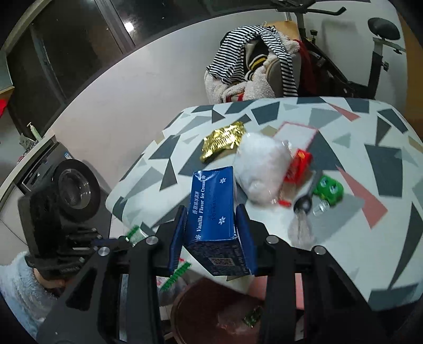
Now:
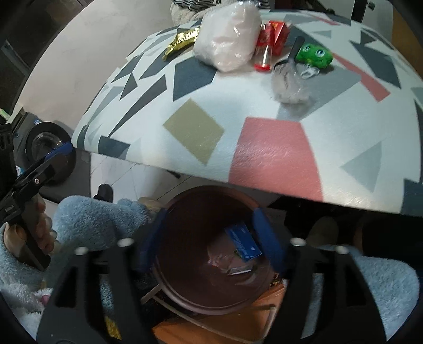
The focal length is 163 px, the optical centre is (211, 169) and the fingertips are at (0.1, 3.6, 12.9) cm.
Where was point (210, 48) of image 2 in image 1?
[246, 183]
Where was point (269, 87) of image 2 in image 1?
[287, 225]
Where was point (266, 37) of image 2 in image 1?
[292, 173]
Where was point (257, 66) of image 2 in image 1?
[281, 202]
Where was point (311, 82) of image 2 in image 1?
[320, 219]
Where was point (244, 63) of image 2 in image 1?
[271, 198]
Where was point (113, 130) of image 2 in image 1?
[155, 223]
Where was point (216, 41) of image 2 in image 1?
[251, 179]
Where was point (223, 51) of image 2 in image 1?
[256, 190]
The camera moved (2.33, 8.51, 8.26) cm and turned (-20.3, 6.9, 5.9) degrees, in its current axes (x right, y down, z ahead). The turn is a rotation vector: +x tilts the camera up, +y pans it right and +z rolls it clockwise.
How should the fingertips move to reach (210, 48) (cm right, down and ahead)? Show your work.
Same point in image 1: (246, 183)
Lens distortion: too large to triangulate
Depth by eye ≈ 17.1 cm
Right of the camera ≈ -0.2 cm
Down from the camera ≈ -16.0 cm
From the fingertips = (right, down, depth) − fingertips = (-0.2, -16.0, 17.1) − (0.1, 3.6, 12.9) = (-0.3, -19.6, 4.2) cm
Between the fingers? no
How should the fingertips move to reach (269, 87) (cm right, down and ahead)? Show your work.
Same point in image 1: (287, 225)
Lens distortion: too large to triangulate
Depth by eye ≈ 16.3 cm
Right of the camera ≈ 6.6 cm
Down from the camera ≈ -9.5 cm
From the fingertips = (right, down, depth) − fingertips = (6.6, -9.5, 16.3) − (0.1, 3.6, 12.9) = (6.5, -13.1, 3.4) cm
Between the fingers? no
